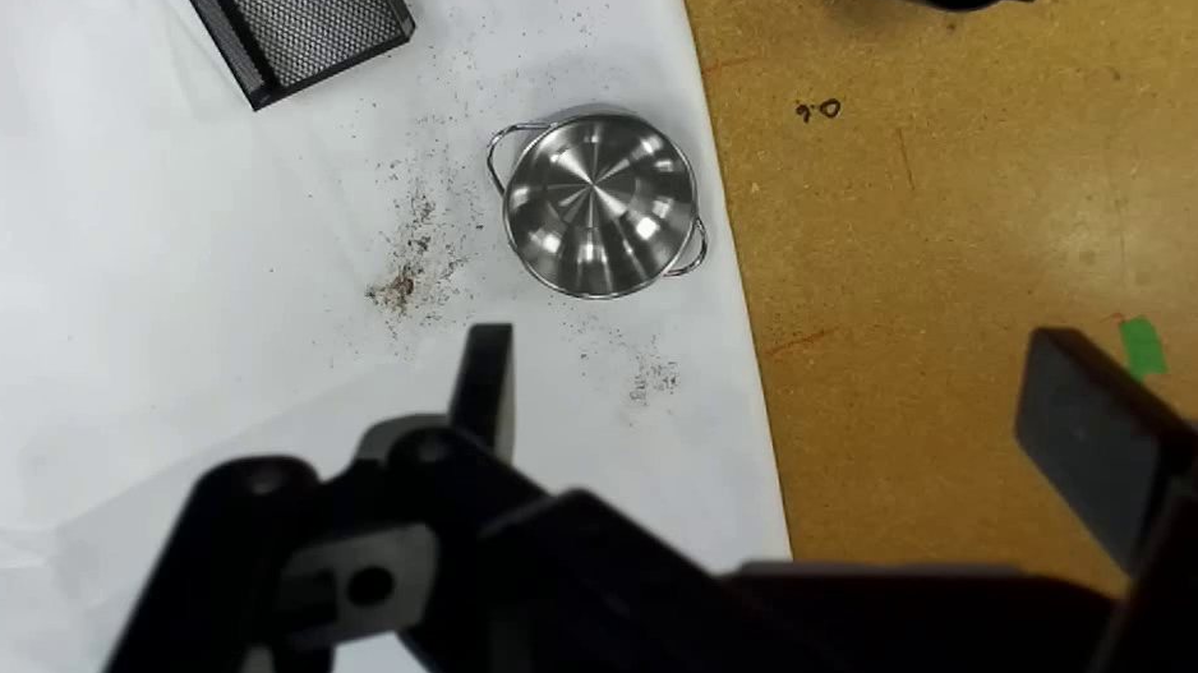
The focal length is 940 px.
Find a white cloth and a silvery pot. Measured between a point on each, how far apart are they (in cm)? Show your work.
White cloth: pixel (166, 230), depth ~ 61.6 cm
Silvery pot: pixel (599, 204), depth ~ 61.1 cm
Difference across the image ~ 28.5 cm
Depth difference = 61.6 - 61.1 = 0.5 cm
Total distance = sqrt(difference across the image**2 + depth difference**2) = sqrt(28.5**2 + 0.5**2) = 28.5 cm
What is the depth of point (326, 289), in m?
0.64
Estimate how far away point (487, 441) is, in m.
0.12
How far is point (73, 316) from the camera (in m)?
0.63
